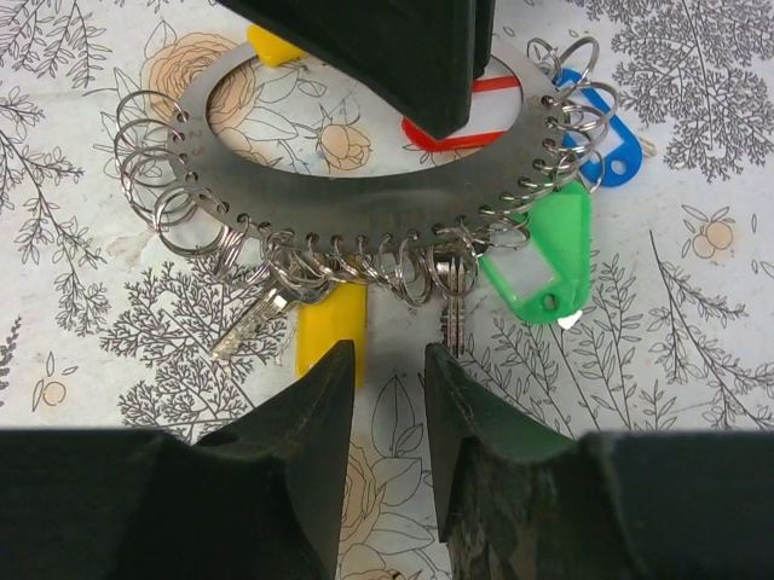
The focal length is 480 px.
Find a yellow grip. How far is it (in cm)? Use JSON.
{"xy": [336, 319], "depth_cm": 15.1}
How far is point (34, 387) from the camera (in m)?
0.151
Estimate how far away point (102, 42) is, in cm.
16.8
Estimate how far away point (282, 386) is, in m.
0.153
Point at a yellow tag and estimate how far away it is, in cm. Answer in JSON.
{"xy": [272, 48], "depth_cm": 16.0}
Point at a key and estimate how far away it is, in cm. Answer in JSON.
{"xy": [278, 299], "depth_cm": 15.6}
